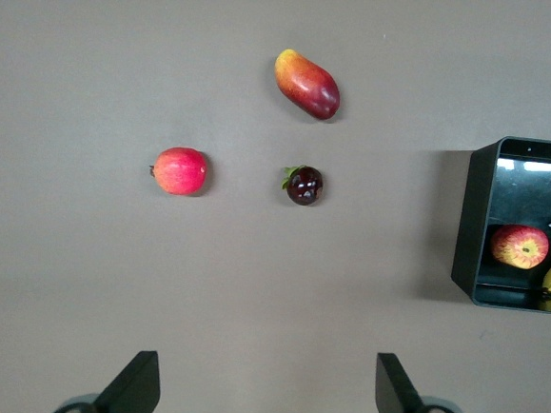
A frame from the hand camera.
gripper has to go right for the plain pinkish-red round fruit seen at [178, 170]? Answer in JSON. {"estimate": false}
Do the fingers need to come up or go down in the wrist cam's view to aim at the plain pinkish-red round fruit seen at [178, 170]? Answer in JSON. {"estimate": "up"}
